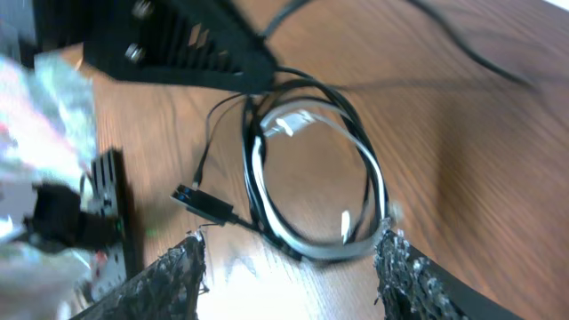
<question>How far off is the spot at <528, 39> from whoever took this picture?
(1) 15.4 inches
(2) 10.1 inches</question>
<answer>(1)</answer>
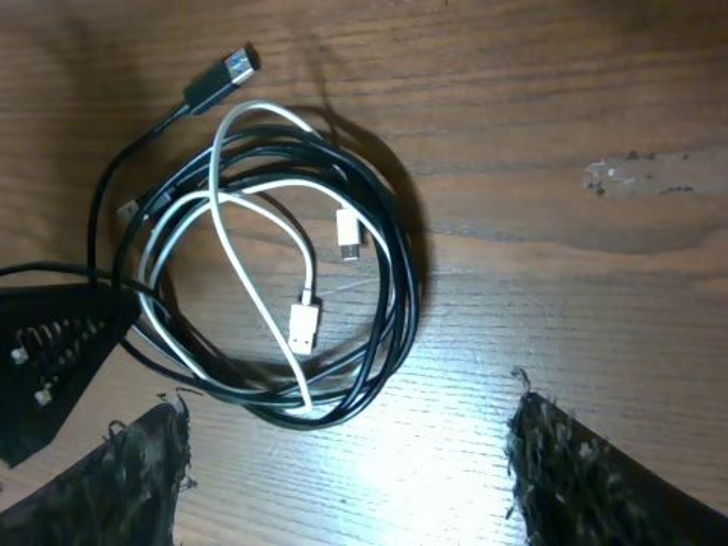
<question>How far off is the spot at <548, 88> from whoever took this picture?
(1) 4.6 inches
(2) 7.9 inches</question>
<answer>(2)</answer>
